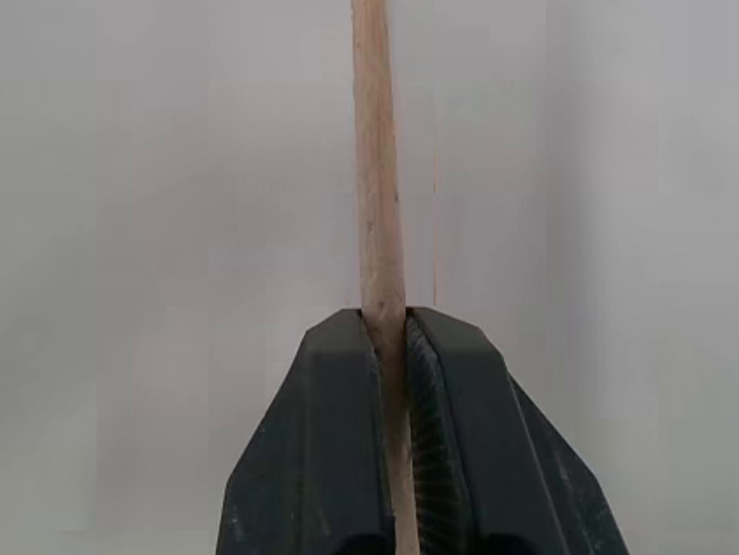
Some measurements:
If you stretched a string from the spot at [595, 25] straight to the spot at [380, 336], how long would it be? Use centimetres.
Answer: 11.3 cm.
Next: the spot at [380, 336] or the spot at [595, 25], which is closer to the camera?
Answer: The spot at [380, 336].
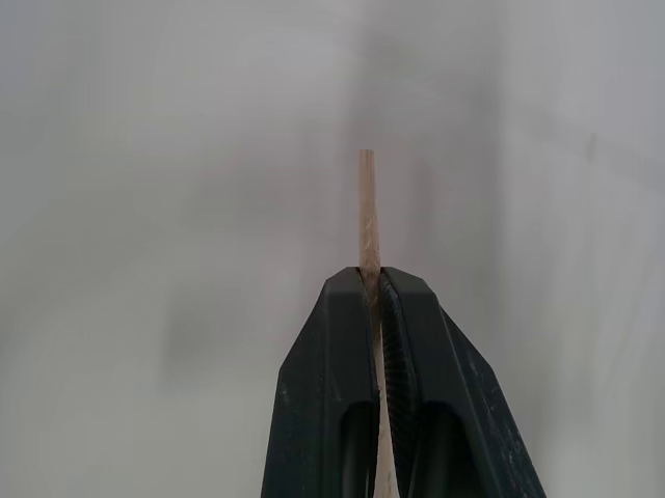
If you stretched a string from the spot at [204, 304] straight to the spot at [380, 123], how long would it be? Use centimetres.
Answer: 7.9 cm.
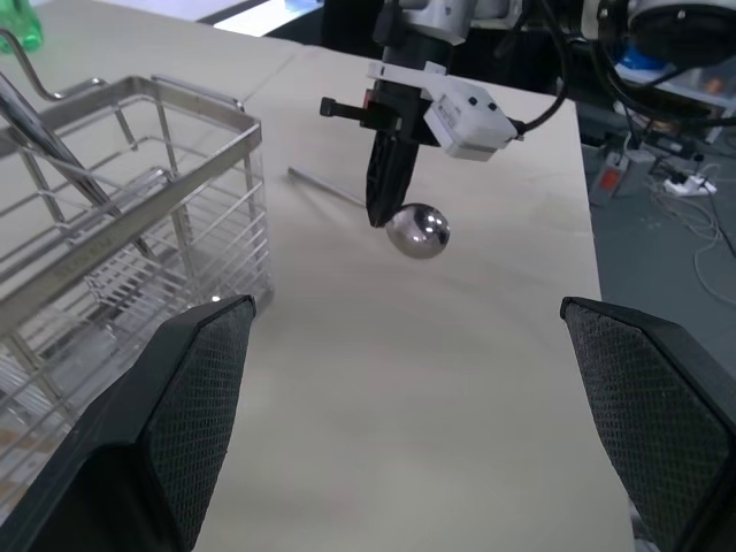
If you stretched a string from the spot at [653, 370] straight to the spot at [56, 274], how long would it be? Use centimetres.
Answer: 17.1 cm.
